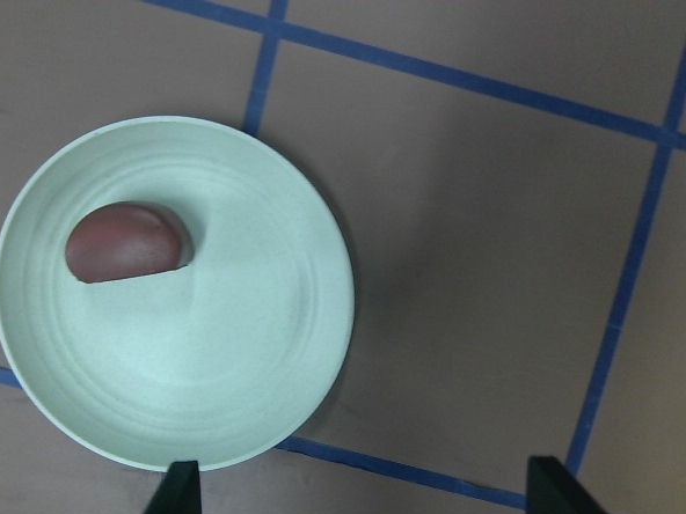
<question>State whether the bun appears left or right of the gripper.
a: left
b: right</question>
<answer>a</answer>
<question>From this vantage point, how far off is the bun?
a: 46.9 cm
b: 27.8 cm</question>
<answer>b</answer>
